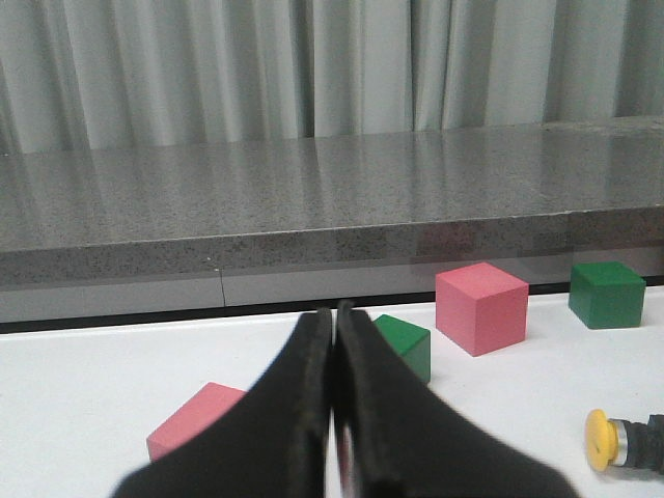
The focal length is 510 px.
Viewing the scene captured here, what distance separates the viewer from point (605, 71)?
1154 mm

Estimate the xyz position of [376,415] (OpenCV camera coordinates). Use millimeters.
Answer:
(6, 27, 73)

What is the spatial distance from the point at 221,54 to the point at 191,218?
2.002 ft

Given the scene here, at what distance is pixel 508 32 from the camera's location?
1.140m

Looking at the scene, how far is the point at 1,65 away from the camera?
3.540 feet

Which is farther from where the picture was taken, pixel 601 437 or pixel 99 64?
pixel 99 64

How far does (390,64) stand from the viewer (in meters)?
1.110

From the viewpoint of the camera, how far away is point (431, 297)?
1.878 ft

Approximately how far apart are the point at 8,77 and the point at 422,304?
102.0 centimetres

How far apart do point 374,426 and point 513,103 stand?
1.220 m

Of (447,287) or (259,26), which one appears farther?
(259,26)

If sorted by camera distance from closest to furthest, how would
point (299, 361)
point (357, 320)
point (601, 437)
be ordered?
1. point (299, 361)
2. point (357, 320)
3. point (601, 437)

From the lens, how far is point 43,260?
0.533m

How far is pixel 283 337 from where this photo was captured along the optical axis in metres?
0.522

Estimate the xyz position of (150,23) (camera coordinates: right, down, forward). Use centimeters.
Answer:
(-37.7, -42.0, 106.3)

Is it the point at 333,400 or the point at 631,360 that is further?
the point at 631,360

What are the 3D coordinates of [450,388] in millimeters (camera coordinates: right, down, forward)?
(99, 137, 430)

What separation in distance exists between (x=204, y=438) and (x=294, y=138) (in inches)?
44.25

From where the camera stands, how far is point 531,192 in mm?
618

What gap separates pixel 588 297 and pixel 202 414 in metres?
0.376

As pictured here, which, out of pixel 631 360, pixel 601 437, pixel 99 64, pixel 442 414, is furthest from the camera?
pixel 99 64

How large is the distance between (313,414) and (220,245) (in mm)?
474

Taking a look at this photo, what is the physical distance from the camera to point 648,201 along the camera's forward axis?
0.553 m
